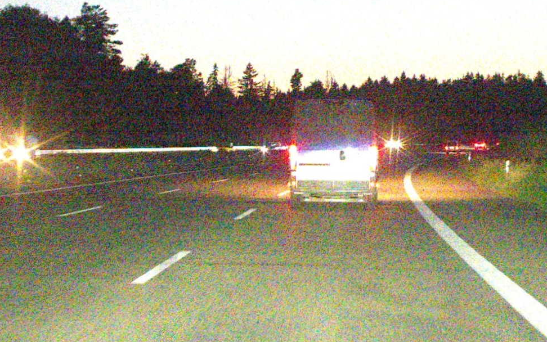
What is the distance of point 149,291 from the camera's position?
65.8 feet

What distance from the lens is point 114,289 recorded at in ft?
65.9

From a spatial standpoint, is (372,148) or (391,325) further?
(372,148)

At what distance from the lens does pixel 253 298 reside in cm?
1951

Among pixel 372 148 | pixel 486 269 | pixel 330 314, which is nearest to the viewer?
pixel 330 314

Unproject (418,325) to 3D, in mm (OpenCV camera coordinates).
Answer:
(1260, 1332, 16705)

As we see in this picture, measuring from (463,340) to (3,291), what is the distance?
6.05 m

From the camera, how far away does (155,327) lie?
53.3ft

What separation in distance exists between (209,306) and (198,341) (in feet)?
10.7

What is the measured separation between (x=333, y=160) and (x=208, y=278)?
20.3 metres

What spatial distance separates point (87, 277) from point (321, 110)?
20.6 m

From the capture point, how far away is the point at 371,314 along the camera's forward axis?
1774cm

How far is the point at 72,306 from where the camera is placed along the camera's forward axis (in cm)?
1840

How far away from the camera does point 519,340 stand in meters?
15.6

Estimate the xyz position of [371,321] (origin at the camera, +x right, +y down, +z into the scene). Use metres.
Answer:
(0.87, 1.33, 17.10)

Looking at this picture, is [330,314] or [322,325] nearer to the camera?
[322,325]

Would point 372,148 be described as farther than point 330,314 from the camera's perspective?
Yes

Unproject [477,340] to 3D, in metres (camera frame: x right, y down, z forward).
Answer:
(1.65, 1.36, 15.53)

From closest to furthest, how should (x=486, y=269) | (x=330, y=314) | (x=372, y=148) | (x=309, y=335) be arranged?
(x=309, y=335)
(x=330, y=314)
(x=486, y=269)
(x=372, y=148)

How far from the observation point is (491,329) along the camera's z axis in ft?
54.0

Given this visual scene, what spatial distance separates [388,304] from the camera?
18.9 m

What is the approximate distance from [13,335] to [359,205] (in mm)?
28262

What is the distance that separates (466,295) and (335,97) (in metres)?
22.3
